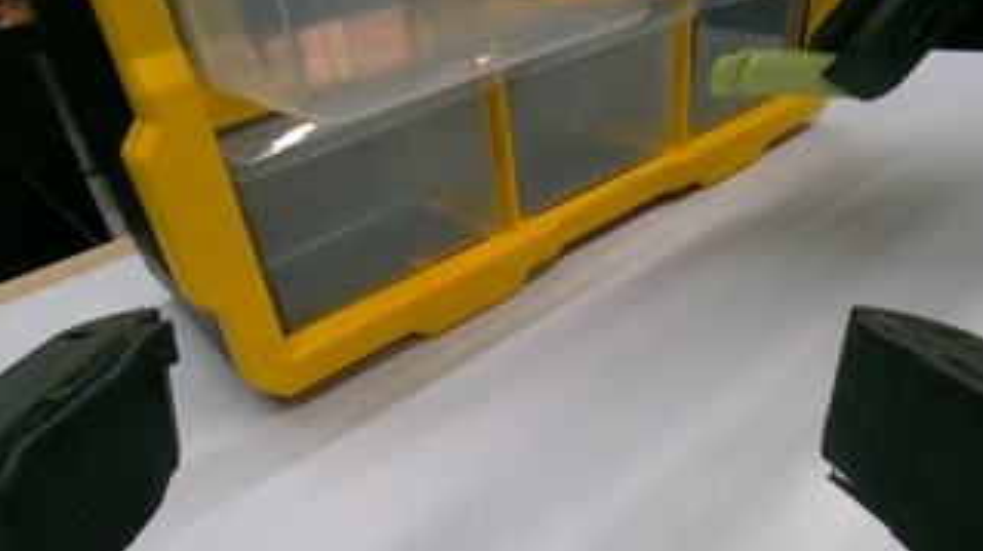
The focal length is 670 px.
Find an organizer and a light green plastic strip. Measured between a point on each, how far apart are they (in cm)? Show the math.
Organizer: at (340, 232), depth: about 25.7 cm
Light green plastic strip: at (759, 72), depth: about 23.3 cm
Gap in the image plane: about 15.9 cm
Depth gap = 25.7 - 23.3 = 2.4 cm
Total distance = sqrt(gap in the image plane^2 + depth gap^2) = sqrt(15.9^2 + 2.4^2) = 16.1 cm
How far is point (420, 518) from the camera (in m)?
0.209
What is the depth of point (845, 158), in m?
0.385
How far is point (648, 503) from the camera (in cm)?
20.2
